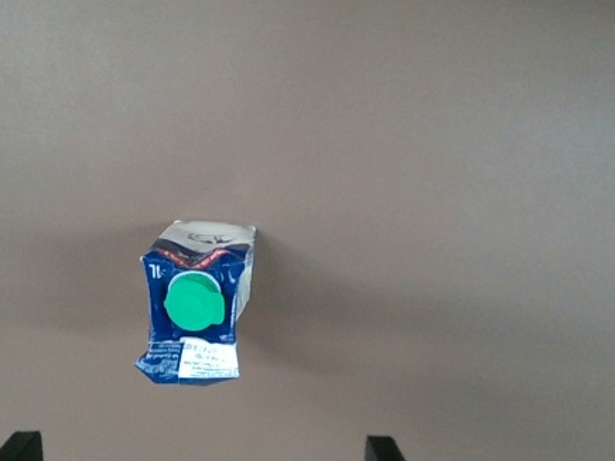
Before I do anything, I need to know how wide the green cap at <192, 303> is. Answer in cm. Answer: 3.2
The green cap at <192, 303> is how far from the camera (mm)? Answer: 301
